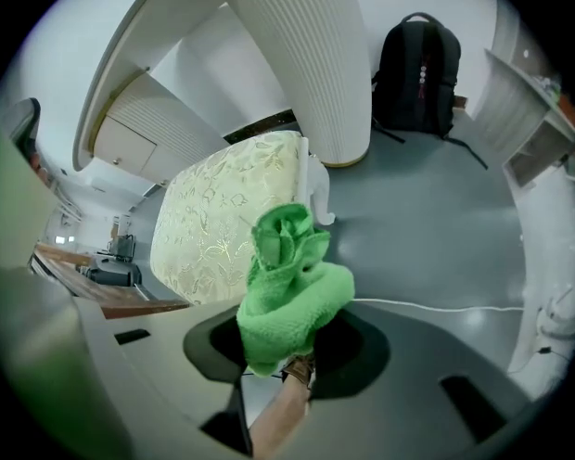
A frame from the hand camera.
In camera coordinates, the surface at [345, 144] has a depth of 43.5 centimeters.
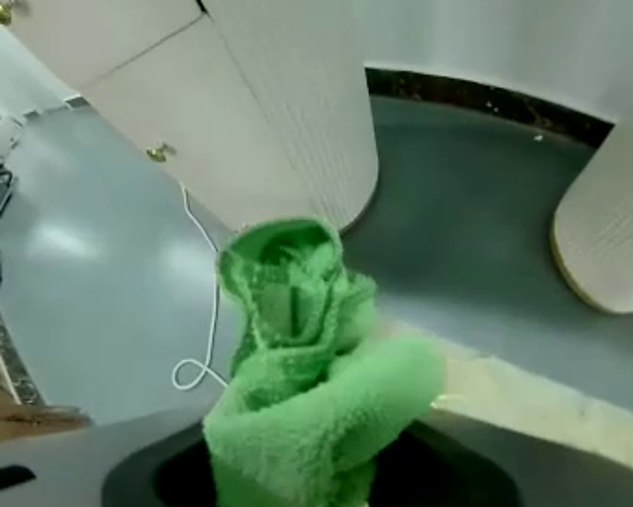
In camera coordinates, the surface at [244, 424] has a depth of 6.8 centimeters.
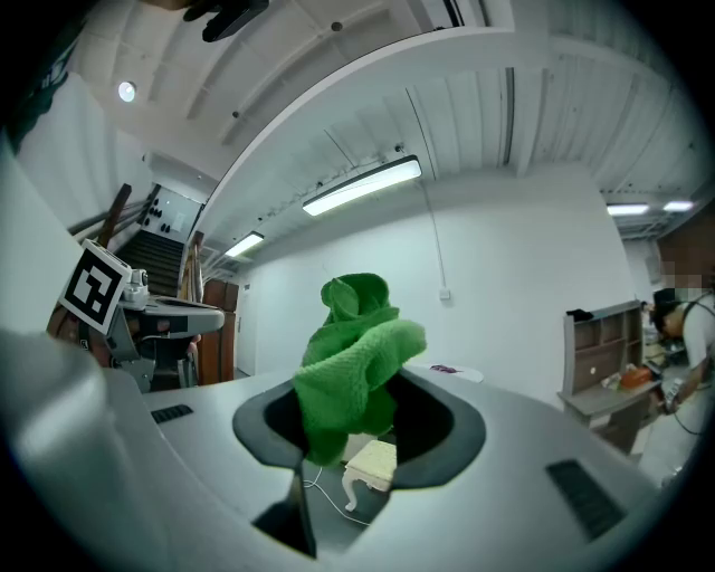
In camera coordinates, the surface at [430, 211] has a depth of 151.7 centimeters.
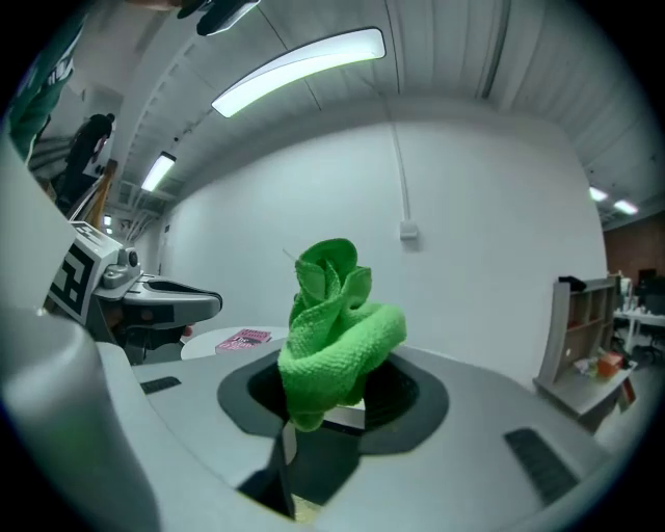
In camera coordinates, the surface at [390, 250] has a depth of 78.0 centimeters.
